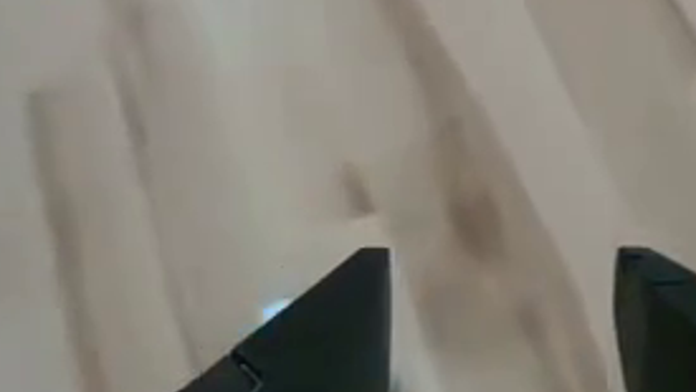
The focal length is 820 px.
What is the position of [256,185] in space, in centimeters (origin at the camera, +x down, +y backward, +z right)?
(-0.5, -34.1, -3.6)

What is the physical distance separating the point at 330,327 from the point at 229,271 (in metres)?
0.256

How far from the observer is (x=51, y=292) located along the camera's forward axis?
35.0 cm

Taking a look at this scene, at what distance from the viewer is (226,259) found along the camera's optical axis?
0.335m

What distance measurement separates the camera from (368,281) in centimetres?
9.4

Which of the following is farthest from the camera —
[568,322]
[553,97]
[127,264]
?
[127,264]

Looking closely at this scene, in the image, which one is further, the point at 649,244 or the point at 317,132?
the point at 317,132

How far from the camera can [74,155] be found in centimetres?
36.6

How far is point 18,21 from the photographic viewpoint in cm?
39.3

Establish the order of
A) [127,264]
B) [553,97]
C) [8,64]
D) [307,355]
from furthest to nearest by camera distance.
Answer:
[8,64] > [127,264] > [553,97] > [307,355]

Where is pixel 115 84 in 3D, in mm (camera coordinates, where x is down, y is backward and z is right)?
(-49, -371, -100)

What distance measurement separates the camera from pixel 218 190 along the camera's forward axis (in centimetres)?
34.5

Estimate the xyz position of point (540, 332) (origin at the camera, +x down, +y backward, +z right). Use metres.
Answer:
(0.050, -0.298, 0.071)

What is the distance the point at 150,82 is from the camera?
36.7 centimetres

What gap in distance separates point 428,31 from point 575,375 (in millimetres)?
151

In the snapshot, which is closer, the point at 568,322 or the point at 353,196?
the point at 568,322

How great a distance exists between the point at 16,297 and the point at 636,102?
262 mm

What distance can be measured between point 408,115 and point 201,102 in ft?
0.297

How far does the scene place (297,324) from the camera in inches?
3.25

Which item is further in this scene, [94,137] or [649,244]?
[94,137]

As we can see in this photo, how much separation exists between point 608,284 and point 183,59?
20.3cm

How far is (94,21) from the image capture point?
15.08 inches

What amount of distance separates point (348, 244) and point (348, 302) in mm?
237
